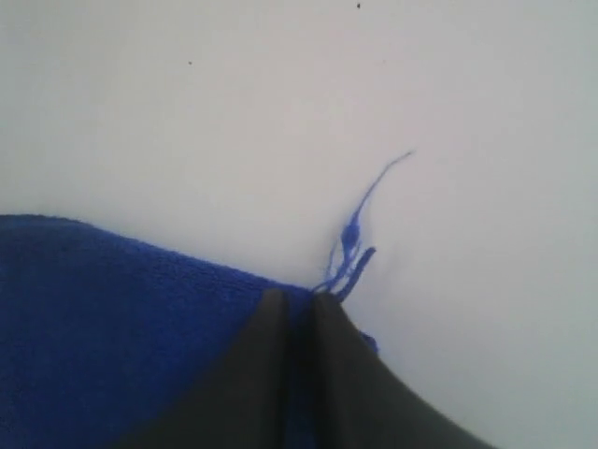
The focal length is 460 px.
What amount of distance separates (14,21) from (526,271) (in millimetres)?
211

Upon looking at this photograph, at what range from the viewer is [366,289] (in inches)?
5.08

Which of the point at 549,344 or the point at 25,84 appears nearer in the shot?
the point at 549,344

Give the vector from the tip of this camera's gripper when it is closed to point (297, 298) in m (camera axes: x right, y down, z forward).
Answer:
(0.000, -0.007, 0.001)

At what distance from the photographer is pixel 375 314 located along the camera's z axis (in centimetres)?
12.7

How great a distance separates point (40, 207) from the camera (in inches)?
6.37

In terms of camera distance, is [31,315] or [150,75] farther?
[150,75]

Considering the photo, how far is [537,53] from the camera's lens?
13.7cm

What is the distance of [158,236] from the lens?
0.15 metres

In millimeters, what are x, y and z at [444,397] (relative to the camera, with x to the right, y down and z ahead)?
(37, 49, 117)

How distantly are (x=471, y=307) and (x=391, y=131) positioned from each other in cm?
5.5

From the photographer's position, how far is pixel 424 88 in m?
0.14

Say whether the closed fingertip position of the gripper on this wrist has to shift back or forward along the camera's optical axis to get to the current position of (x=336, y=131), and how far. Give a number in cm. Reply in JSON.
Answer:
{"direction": "forward", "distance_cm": 2.4}

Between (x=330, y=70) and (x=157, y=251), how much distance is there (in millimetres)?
79

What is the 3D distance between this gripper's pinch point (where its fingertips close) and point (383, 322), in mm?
24

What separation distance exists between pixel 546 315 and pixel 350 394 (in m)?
0.07

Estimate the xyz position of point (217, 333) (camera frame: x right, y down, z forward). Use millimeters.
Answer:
(-21, 34, 122)

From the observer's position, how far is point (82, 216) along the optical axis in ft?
0.52

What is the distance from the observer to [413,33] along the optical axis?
148 mm

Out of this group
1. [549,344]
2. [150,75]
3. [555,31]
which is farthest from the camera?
[150,75]

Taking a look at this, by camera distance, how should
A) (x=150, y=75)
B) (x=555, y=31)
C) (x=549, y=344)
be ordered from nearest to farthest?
(x=549, y=344)
(x=555, y=31)
(x=150, y=75)

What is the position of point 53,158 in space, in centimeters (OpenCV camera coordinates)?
(-8.7, -1.6, 16.7)

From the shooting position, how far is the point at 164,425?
6.3cm

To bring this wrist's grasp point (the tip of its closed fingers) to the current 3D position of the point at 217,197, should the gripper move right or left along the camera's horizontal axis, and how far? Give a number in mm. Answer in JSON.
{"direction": "left", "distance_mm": 25}

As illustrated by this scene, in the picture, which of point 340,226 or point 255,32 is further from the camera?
point 255,32

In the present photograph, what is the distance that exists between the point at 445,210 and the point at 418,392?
0.161ft

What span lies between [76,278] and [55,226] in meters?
0.02
